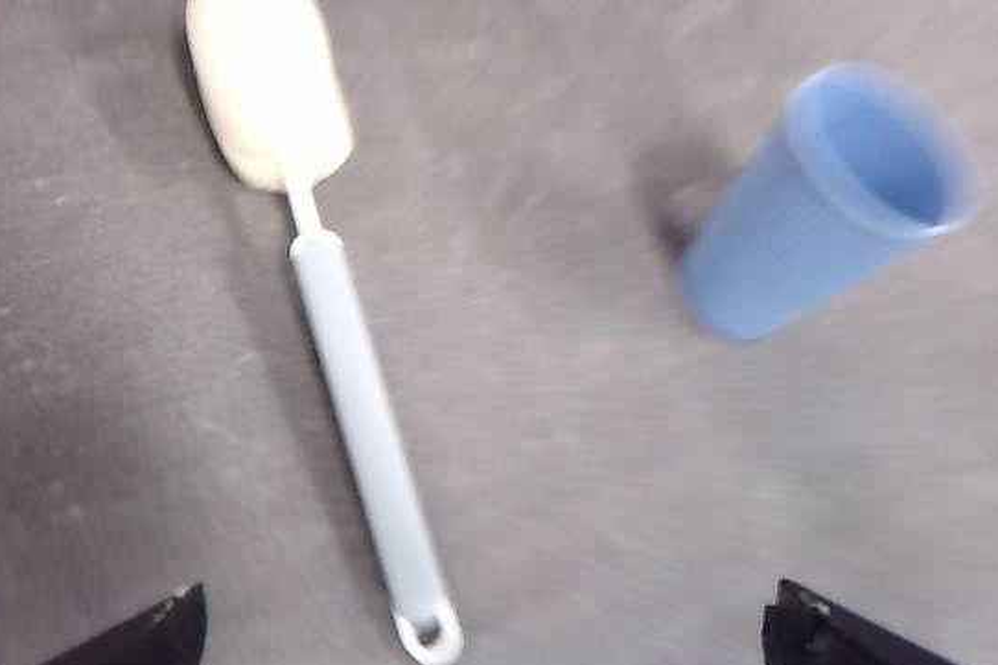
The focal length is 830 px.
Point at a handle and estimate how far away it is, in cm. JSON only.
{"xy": [422, 608], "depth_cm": 29.6}
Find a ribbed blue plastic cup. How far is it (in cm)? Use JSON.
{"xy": [858, 175], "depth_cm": 37.2}
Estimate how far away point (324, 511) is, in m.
0.309
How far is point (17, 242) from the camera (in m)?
0.312
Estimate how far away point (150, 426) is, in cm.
30.0
